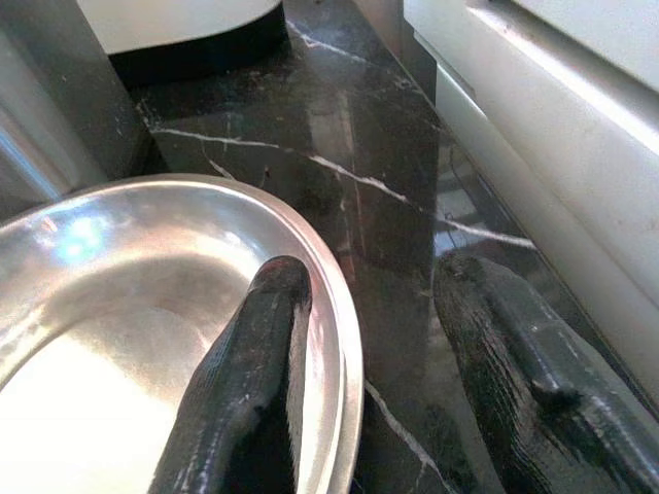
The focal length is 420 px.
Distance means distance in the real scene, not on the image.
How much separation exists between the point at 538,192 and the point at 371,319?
13.8 cm

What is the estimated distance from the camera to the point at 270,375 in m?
0.061

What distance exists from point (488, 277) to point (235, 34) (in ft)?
1.063

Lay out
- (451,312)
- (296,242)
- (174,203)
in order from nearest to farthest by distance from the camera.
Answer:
(451,312), (296,242), (174,203)

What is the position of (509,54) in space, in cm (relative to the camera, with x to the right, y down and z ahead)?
(10.5, -10.9, 23.6)

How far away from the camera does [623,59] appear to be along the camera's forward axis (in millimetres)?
163

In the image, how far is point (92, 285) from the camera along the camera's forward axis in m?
0.178

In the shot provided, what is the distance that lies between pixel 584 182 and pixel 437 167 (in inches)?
2.68

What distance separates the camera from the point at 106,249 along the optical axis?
0.595 ft

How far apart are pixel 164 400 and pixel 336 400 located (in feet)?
0.225

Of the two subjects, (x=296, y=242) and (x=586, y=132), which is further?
(x=586, y=132)

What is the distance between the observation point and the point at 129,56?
31.3 cm

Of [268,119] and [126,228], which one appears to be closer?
[126,228]

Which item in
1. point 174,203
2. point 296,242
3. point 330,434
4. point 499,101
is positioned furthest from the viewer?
point 499,101

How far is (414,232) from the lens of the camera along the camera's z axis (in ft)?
0.604

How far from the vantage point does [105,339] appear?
0.164m

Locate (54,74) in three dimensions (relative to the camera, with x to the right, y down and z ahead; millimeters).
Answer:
(-126, -77, 188)

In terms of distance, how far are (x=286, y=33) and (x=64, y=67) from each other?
0.702 ft

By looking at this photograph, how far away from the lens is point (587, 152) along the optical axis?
0.607 ft

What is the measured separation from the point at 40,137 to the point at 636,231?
0.261 metres

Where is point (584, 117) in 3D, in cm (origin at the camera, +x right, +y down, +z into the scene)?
(11.7, -5.7, 18.5)

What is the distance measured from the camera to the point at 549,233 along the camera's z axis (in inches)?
8.85
